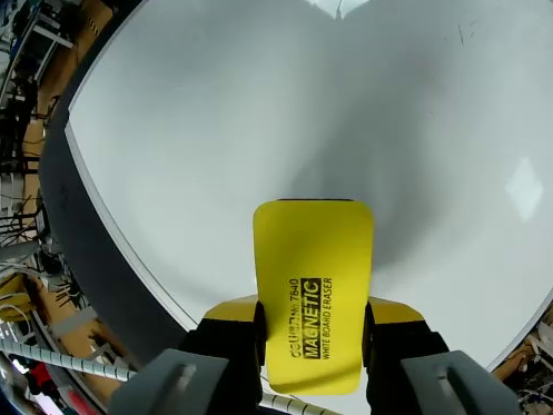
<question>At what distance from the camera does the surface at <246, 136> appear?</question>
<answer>Approximately 152 millimetres.</answer>
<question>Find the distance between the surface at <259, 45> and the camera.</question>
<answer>Around 145 millimetres.</answer>
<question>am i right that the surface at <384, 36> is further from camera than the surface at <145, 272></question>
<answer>No</answer>
